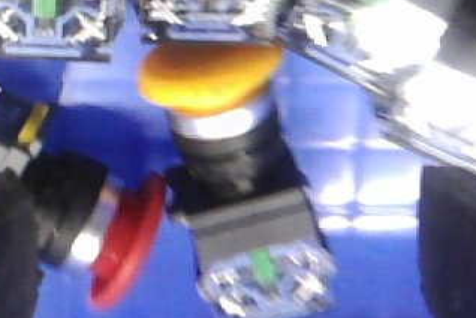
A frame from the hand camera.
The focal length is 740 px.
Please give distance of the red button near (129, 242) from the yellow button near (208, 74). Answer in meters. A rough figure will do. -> approx 0.05 meters
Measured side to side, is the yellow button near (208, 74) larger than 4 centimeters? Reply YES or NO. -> NO
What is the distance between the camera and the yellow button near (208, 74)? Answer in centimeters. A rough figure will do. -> The depth is 17 centimeters.
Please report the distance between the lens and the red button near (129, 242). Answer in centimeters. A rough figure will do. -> Roughly 18 centimeters from the viewpoint.
